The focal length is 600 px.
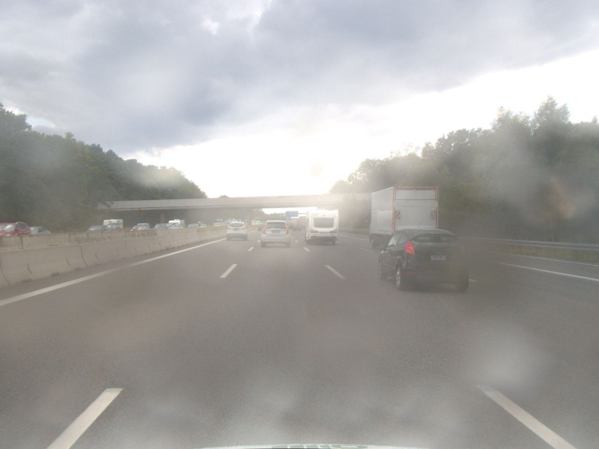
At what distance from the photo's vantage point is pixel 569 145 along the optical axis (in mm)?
64465

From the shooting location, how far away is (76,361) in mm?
6920

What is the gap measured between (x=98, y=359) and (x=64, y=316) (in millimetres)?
3523

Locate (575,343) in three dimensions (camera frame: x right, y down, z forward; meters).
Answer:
(3.72, 1.53, 8.23)

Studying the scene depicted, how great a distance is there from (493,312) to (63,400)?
29.1ft

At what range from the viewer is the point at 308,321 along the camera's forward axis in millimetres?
9832

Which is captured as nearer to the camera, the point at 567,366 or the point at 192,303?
the point at 567,366

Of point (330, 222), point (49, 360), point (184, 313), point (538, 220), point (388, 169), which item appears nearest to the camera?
point (49, 360)

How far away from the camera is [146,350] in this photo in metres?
7.51

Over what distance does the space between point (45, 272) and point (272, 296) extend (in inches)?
274

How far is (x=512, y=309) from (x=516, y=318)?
883mm

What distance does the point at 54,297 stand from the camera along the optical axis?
41.9 feet

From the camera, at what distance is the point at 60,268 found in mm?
17626

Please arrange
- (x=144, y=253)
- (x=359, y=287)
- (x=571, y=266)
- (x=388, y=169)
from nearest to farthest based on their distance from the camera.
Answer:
1. (x=359, y=287)
2. (x=571, y=266)
3. (x=144, y=253)
4. (x=388, y=169)

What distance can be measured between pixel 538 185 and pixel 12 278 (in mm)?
33216

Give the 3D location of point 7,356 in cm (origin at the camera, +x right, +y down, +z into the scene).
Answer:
(-348, 149, 714)

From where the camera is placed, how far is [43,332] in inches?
338

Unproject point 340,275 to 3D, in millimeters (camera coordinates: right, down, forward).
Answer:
(1304, 1546, 19028)

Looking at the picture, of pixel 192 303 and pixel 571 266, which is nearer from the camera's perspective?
pixel 192 303

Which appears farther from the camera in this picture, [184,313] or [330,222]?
[330,222]

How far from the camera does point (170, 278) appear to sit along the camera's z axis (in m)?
17.7

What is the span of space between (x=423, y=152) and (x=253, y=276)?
16438 mm

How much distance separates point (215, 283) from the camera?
16.3m
